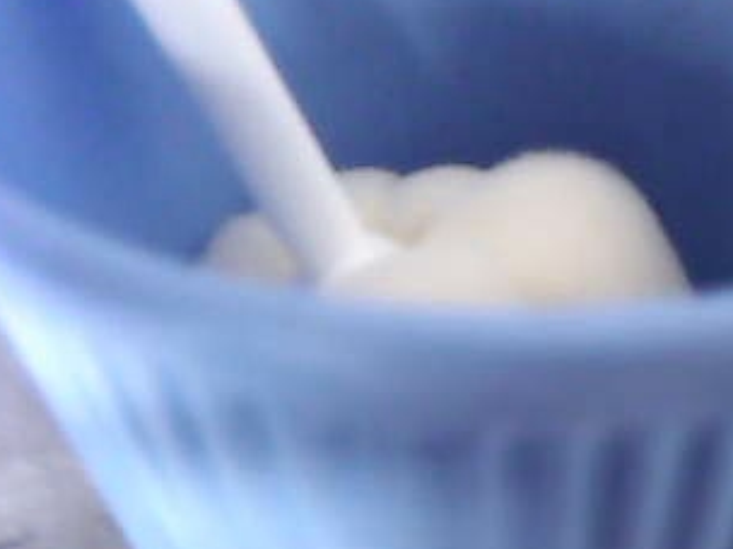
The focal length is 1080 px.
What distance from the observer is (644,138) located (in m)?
0.111

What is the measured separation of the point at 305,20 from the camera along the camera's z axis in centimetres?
10.6

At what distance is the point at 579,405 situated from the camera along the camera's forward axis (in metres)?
0.049

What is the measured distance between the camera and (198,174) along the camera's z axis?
4.11 inches

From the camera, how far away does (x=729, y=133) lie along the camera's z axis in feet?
0.341

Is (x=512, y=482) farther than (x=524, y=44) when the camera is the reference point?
No

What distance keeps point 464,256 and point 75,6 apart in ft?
0.126

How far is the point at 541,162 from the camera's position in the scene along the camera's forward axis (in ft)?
0.365

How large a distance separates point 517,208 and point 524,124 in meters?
0.012

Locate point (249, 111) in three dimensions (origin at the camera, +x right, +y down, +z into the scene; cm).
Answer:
(-0.9, -1.3, 9.5)

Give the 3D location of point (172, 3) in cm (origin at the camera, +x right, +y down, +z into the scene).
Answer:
(-1.4, -2.0, 8.9)

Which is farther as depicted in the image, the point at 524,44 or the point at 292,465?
the point at 524,44

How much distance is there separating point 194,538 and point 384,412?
22 mm

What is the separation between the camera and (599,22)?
0.105 metres

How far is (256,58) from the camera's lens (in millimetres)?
93

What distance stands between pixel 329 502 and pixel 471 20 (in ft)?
0.210

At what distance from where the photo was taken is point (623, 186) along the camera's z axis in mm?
111

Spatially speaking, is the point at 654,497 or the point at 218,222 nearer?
the point at 654,497

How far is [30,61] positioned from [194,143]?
0.068 ft

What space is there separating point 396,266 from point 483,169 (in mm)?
22

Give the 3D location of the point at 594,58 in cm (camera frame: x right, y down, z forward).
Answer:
(2.2, -2.1, 10.8)
